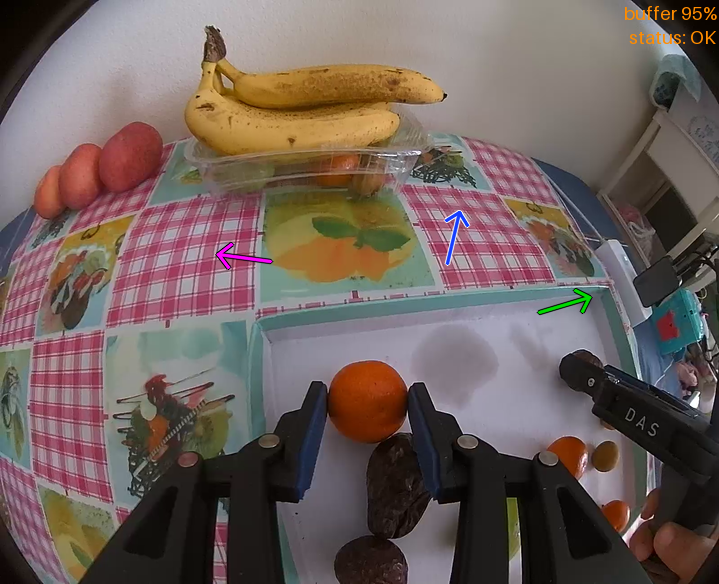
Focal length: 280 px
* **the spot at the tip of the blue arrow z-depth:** 23.0 centimetres
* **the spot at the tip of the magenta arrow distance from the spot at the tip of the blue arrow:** 20.6 centimetres
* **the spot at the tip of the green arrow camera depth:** 19.5 centimetres
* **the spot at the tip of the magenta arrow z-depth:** 17.1 centimetres
